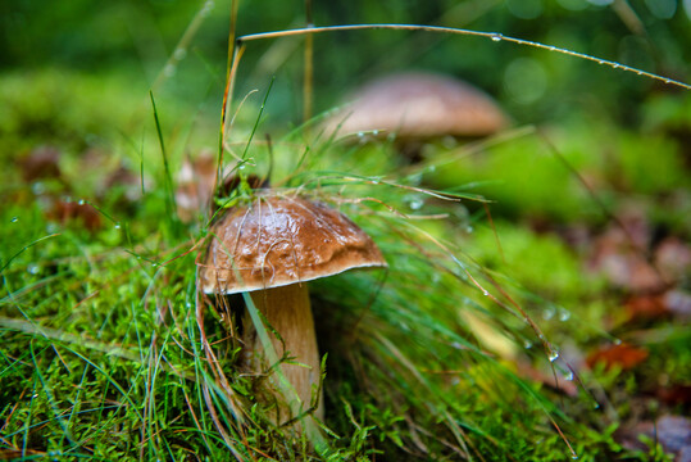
Query: how far away is the mushroom cap rim located at (286, 281) from the camera in this shot
Result: 0.202 metres.
Query: How far from the camera would you say the fallen leaf located at (618, 356) is?
Result: 0.370 metres.
Query: Tell me how far into the scene the mushroom stem sits, measured from the camera.
Result: 0.238 metres.
Query: Distance of the fallen leaf located at (618, 356) relative to pixel (124, 203)?
Result: 0.401 metres.
